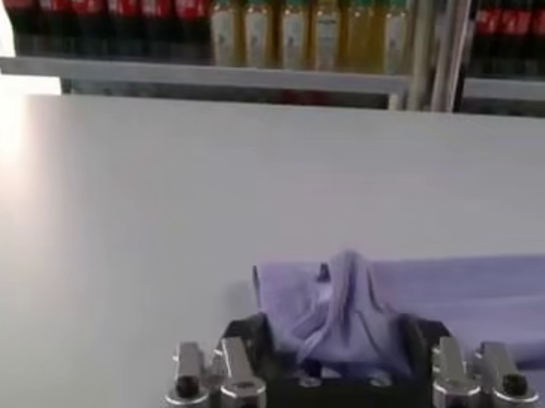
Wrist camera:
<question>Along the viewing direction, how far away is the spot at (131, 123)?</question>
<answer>504 mm</answer>
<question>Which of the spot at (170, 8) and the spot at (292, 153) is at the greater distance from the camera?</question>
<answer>the spot at (170, 8)</answer>
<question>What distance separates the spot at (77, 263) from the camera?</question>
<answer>290 mm</answer>
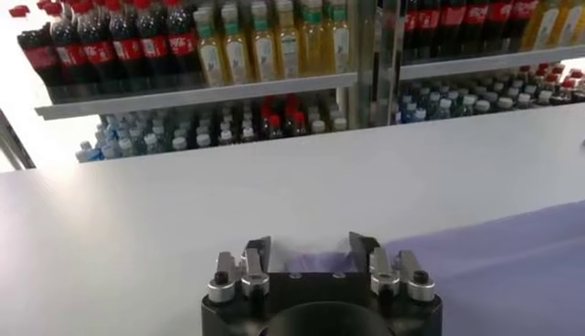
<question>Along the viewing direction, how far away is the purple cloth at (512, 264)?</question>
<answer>203 mm</answer>
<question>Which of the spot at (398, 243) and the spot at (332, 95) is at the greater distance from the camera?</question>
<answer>the spot at (332, 95)</answer>
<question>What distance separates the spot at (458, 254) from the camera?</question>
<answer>214 mm</answer>
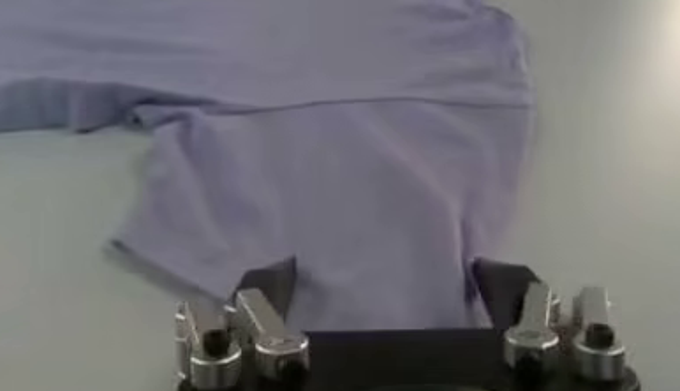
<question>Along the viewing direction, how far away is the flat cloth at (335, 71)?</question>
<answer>330 mm</answer>
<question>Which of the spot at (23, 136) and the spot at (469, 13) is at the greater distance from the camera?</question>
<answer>the spot at (469, 13)</answer>
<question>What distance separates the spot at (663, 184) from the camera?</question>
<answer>274 mm</answer>
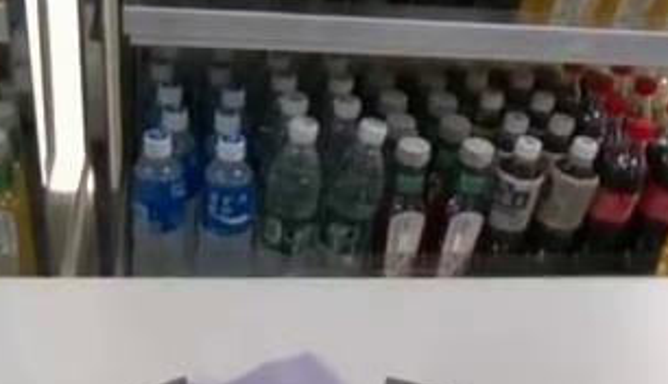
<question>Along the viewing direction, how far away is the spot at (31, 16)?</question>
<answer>599 mm</answer>
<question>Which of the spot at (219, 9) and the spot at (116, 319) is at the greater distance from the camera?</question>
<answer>the spot at (219, 9)</answer>
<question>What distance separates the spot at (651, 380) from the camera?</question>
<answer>260 mm</answer>
